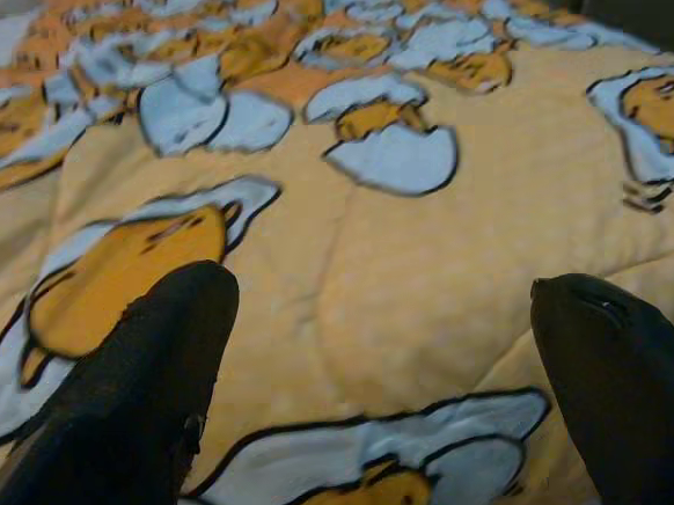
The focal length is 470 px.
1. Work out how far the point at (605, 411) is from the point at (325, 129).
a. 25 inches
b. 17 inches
b
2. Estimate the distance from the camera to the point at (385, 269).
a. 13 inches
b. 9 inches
a
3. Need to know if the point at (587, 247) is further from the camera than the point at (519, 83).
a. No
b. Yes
a
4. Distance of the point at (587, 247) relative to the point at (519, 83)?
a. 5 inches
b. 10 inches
b
